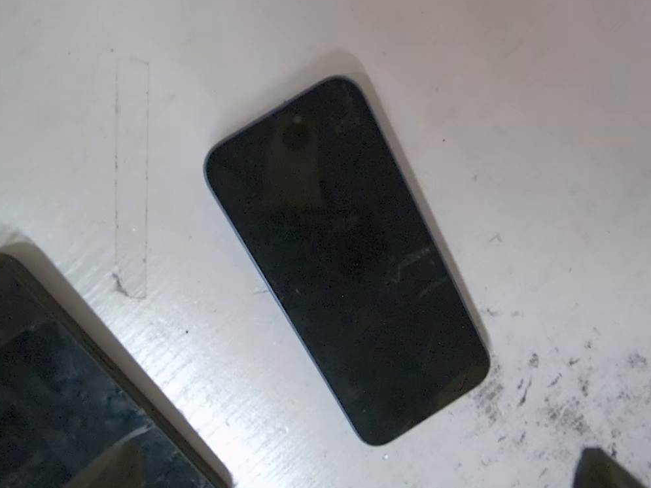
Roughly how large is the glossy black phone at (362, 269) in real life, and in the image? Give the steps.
Real span ≈ 14.5 cm
Edge pixels: (270, 113), (443, 406)
Span in pixels = √((443 − 270)² + (406 − 113)²) = 340 px
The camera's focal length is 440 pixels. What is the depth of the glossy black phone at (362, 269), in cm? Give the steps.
Depth = focal length × real span ÷ span in pixels = 440 × 14.5 ÷ 340 = 18.8 cm
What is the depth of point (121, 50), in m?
0.169
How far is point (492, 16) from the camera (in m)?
0.188
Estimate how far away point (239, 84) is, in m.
0.177
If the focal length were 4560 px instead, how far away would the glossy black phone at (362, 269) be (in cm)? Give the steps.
Depth = focal length × real span ÷ span in pixels = 4560 × 14.5 ÷ 340 = 194.5 cm
